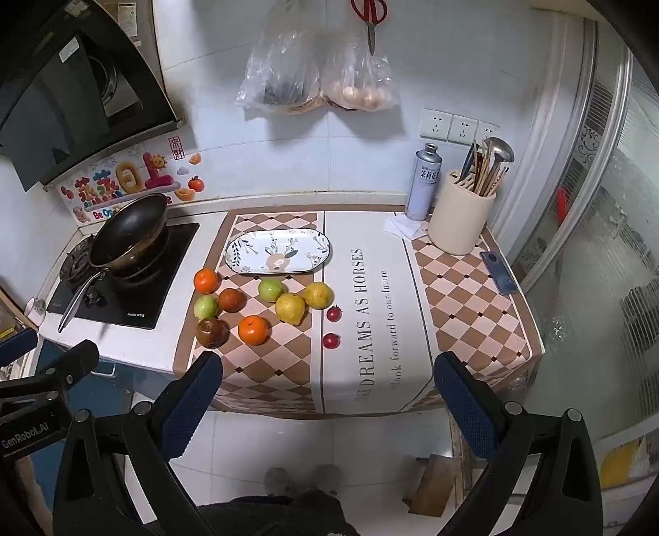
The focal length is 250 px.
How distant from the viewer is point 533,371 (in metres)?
0.760

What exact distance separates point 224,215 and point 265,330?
493 millimetres

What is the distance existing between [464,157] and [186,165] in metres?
0.883

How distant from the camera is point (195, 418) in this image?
7.8cm

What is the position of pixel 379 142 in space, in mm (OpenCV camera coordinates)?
(147, -391, 641)

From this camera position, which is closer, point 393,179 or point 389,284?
point 389,284

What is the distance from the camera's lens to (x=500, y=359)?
460mm

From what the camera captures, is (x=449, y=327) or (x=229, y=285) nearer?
(x=449, y=327)

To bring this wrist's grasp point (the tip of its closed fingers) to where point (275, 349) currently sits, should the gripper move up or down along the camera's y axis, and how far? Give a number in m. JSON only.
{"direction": "down", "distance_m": 0.106}

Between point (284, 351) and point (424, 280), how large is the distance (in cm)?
37.4

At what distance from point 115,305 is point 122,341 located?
0.143 m

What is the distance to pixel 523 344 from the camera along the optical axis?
1.558 feet

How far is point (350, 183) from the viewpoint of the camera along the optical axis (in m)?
0.755

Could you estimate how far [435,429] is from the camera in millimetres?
1016

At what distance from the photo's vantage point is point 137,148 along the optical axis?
22.75 inches

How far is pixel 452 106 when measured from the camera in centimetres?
52.4

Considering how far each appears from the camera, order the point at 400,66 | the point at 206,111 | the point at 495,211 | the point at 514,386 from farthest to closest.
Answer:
the point at 514,386
the point at 495,211
the point at 206,111
the point at 400,66

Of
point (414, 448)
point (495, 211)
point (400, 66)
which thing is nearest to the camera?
point (400, 66)

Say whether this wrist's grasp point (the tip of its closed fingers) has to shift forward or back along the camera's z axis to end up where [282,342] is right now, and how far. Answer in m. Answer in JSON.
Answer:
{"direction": "forward", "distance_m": 0.382}

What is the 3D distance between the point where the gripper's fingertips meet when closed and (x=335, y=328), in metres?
0.406

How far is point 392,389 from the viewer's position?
1.600ft

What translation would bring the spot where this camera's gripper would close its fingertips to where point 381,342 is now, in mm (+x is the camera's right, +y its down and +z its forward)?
(109, 91, 378)

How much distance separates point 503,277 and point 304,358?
57.9 cm

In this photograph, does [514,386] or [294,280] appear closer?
[294,280]

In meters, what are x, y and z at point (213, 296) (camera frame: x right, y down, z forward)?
(-0.282, 0.041, 0.586)

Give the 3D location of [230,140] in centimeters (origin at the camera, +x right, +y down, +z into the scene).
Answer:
(-28.3, -40.5, 62.0)

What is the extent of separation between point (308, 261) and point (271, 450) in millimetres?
933
